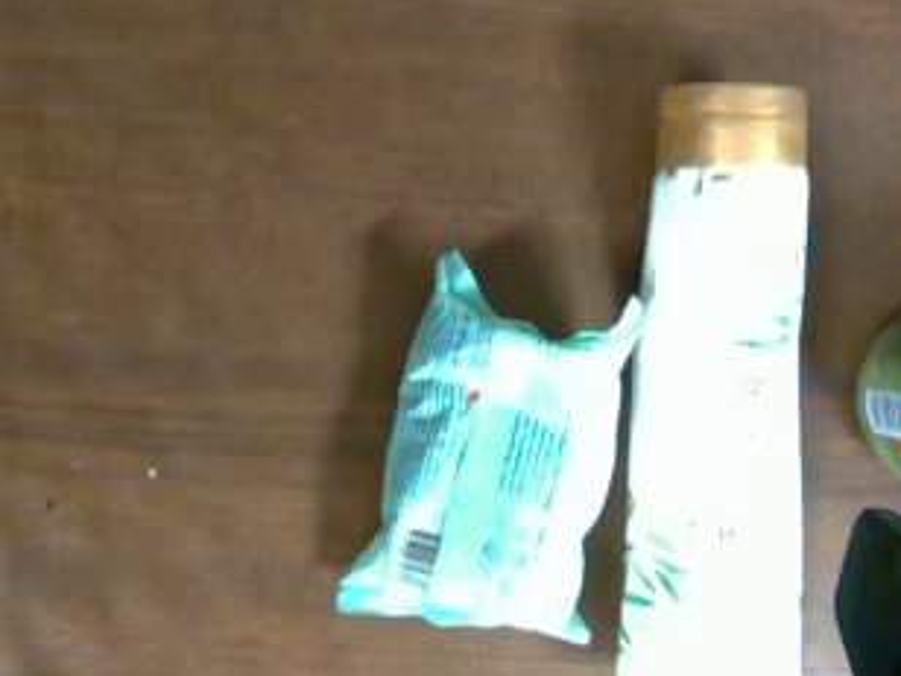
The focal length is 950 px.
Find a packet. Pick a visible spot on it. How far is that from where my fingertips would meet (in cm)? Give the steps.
Where the fingertips would meet: at (368, 572), depth ≈ 9.5 cm
Packet: at (501, 449), depth ≈ 31.0 cm
Forward = object depth - fingertip depth = 31.0 - 9.5 = 21.5 cm
Right of the fingertips ≈ 4.1 cm
Down from the fingertips ≈ 3.6 cm
Total distance = √(forward² + right² + down²) = √(21.5² + 4.1² + 3.6²) = 22.2 cm
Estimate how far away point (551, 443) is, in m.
0.31
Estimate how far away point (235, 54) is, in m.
0.35
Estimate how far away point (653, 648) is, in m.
0.31
